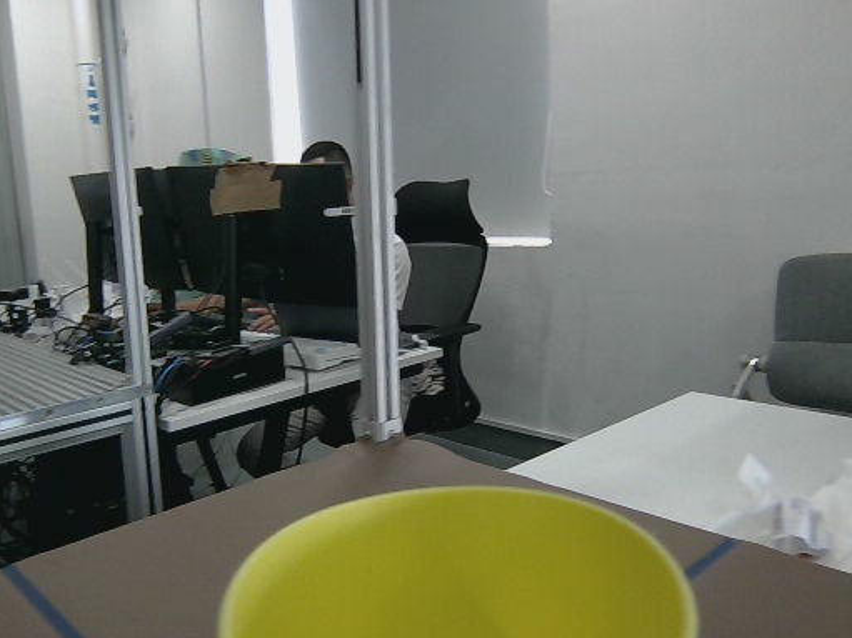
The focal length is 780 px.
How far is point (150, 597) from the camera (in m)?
0.554
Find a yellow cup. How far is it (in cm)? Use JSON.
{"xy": [452, 602], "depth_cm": 15.2}
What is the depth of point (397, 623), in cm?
15.1
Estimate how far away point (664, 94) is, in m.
2.250
